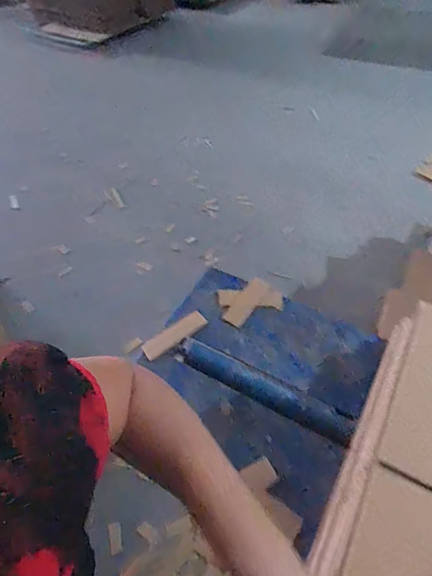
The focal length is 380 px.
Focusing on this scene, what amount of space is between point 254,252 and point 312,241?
318mm

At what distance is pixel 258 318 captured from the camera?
2.398ft

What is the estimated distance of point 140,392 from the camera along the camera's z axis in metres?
0.343

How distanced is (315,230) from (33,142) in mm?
1859

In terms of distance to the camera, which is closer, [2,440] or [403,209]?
[2,440]

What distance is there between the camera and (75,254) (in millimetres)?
608

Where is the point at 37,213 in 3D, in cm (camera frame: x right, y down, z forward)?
(-23.5, -9.9, 50.6)

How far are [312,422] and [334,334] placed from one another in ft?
0.550

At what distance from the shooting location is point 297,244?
2.152 metres

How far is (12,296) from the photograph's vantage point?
63.9cm

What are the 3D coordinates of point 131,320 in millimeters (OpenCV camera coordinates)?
(-168, 64, 767)

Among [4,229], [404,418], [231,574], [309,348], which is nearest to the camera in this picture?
[231,574]

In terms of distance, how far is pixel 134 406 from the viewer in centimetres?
33.5

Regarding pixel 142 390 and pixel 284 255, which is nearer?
pixel 142 390

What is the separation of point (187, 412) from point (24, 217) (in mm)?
346

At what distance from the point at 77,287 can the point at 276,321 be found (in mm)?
366

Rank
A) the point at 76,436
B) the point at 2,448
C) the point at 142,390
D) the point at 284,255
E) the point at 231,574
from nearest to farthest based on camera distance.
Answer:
the point at 2,448
the point at 76,436
the point at 231,574
the point at 142,390
the point at 284,255

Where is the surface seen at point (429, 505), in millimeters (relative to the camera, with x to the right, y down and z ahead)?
(199, 203, 358)

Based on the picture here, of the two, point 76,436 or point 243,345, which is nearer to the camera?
point 76,436

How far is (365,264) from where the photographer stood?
1.920 m

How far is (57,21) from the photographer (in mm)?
186

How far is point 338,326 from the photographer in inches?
27.75

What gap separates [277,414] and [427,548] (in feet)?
0.953
